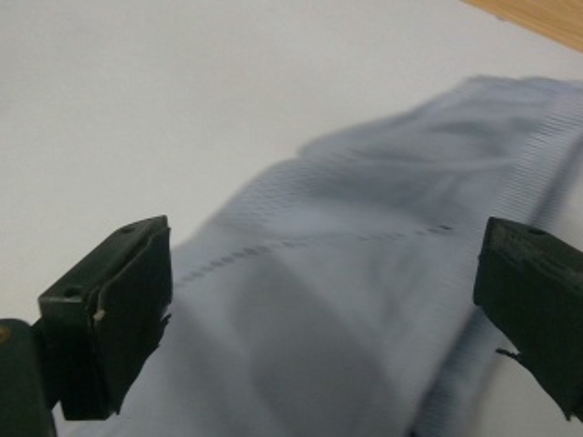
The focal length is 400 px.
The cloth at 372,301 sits 16.5cm from the camera.
